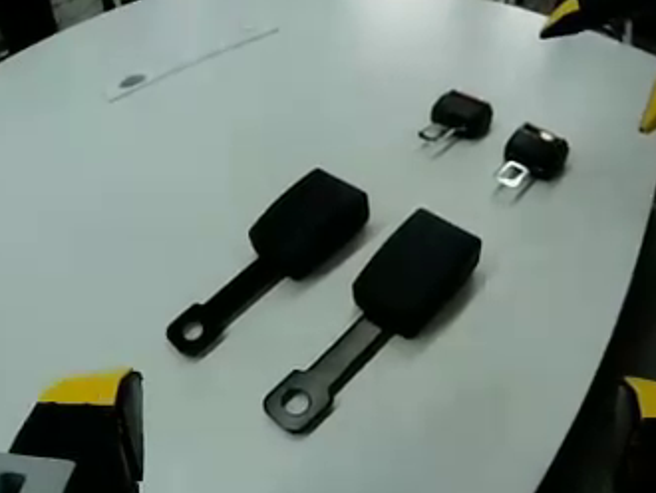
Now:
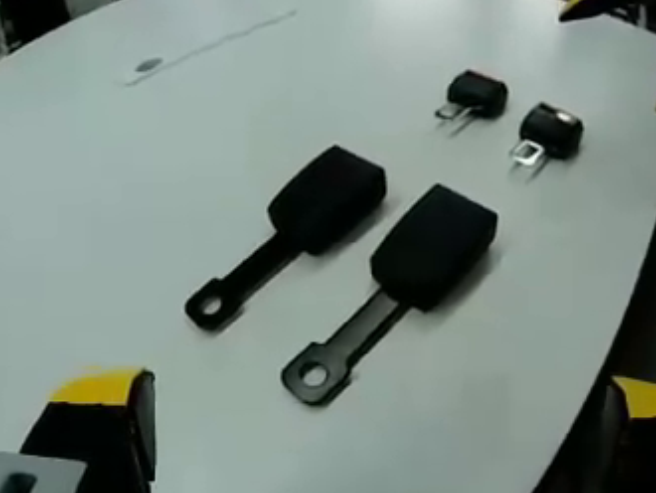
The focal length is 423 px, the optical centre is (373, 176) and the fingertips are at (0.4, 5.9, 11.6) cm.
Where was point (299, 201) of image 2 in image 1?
[280, 226]
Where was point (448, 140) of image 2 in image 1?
[431, 161]
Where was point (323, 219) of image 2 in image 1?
[304, 244]
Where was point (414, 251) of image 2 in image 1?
[397, 277]
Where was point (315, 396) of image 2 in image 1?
[297, 424]
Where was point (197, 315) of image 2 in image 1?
[179, 340]
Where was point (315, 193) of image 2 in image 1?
[296, 218]
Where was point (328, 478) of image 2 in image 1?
out of view
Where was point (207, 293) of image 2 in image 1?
[189, 318]
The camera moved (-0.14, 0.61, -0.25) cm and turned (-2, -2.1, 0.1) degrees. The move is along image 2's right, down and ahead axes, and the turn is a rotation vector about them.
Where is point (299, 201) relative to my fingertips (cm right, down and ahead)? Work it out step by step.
In image 1: (280, 226)
Lens distortion: small
With the camera's turn undone = (280, 226) rotated by (2, 2.1, -0.1) degrees = (297, 211)
Parallax in y = 211 - 201 = 10 px
Pixels from centre = 211 - 176 = 35 px
Depth = (focal length · move down - pixels from centre · move ahead) / parallax = (423 · 0.61 - 35 · (-0.25)) / 10 = (258.03 - (-8.75)) / 10 = 266.78 / 10 = 26.7 cm
Right of the camera = (x - centre x) · depth / focal length = (299 - 373) · 26.7 / 423 = -4.7 cm
Down from the camera = (y - centre y) · depth / focal length = (201 - 176) · 26.7 / 423 = 1.6 cm
Offset = (right, down, depth) - fingertips = (-4.7, 1.6, 26.7) - (0.4, 5.9, 11.6) = (-5.1, -4.3, 15.1) cm
Between the fingers? no
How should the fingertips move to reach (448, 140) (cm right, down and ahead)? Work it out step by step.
In image 1: (431, 161)
Lens distortion: small
With the camera's turn undone = (431, 161) rotated by (2, 2.1, -0.1) degrees = (447, 146)
Parallax in y = 146 - 140 = 6 px, too small to triangulate
Depth by eye ≈ 35.9 cm
Right of the camera = (x - centre x) · depth / focal length = (448 - 373) · 35.9 / 423 = 6.4 cm
Down from the camera = (y - centre y) · depth / focal length = (140 - 176) · 35.9 / 423 = -3.1 cm
Offset = (right, down, depth) - fingertips = (6.4, -3.1, 35.9) - (0.4, 5.9, 11.6) = (6.0, -9.0, 24.3) cm
Between the fingers? no
